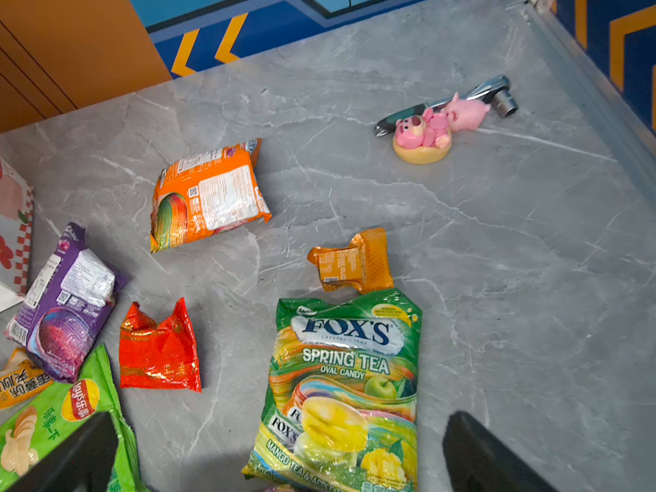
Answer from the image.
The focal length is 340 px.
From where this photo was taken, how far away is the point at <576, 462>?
Around 11 in
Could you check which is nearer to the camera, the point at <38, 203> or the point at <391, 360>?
The point at <391, 360>
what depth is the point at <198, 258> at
Around 15 in
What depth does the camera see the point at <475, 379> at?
Around 12 in
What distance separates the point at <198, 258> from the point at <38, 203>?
Around 12 in
